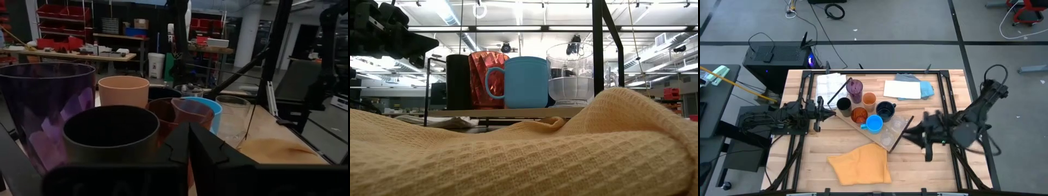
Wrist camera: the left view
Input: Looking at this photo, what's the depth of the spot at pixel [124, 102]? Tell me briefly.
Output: The depth of the spot at pixel [124, 102] is 0.8 feet.
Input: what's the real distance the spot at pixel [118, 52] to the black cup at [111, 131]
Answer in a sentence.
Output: The distance separating the spot at pixel [118, 52] and the black cup at [111, 131] is roughly 9.2 feet.
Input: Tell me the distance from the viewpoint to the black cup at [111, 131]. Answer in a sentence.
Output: From the viewpoint of this photo, the black cup at [111, 131] is 0.6 feet away.
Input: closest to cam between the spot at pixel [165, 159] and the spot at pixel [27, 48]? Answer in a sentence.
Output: Between the spot at pixel [165, 159] and the spot at pixel [27, 48], the lens is nearest to the spot at pixel [165, 159].
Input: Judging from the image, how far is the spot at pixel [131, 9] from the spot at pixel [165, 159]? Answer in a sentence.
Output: The estimated distance from the spot at pixel [165, 159] to the spot at pixel [131, 9] is 18.9 feet.
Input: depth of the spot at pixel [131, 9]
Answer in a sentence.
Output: The picture puts the spot at pixel [131, 9] at a depth of 16.5 feet.
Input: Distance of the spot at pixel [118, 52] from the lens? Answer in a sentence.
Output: Relative to the camera, the spot at pixel [118, 52] sits at a depth of 9.0 feet.
